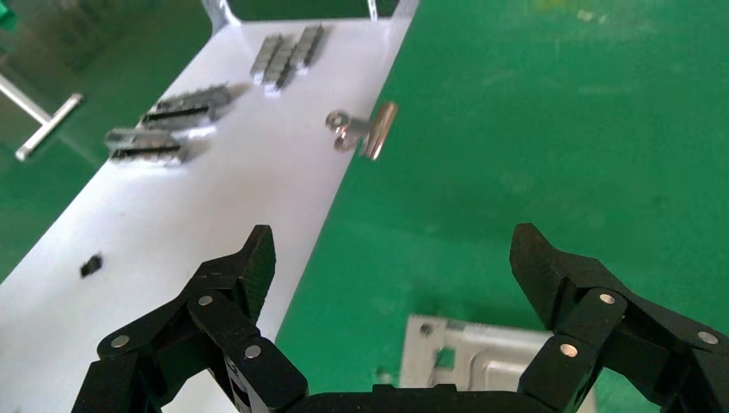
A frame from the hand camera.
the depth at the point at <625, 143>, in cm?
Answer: 32.0 centimetres
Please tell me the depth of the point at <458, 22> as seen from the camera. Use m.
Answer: 0.454 metres
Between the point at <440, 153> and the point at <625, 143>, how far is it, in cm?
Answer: 15.7 centimetres
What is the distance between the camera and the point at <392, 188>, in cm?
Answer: 33.5 centimetres
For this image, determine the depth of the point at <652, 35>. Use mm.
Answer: 384 millimetres
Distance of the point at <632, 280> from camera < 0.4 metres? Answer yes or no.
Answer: Yes
